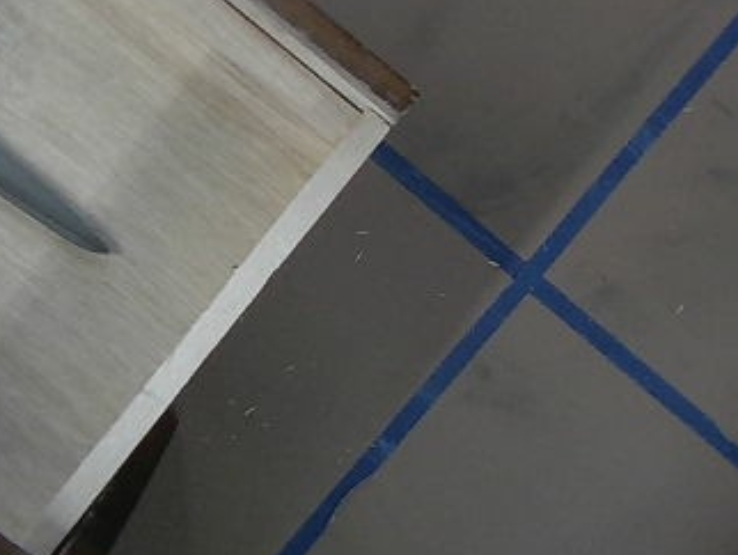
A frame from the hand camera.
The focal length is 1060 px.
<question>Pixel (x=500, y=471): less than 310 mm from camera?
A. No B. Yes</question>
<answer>A. No</answer>
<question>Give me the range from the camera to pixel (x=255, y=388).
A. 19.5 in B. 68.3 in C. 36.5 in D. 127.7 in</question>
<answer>A. 19.5 in</answer>
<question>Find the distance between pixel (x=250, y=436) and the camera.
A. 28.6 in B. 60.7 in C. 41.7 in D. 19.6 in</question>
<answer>D. 19.6 in</answer>
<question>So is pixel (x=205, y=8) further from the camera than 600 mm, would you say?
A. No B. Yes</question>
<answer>A. No</answer>
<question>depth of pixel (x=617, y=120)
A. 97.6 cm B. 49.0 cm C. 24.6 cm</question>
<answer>B. 49.0 cm</answer>
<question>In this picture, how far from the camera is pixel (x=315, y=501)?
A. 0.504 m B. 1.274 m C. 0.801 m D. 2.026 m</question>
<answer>A. 0.504 m</answer>
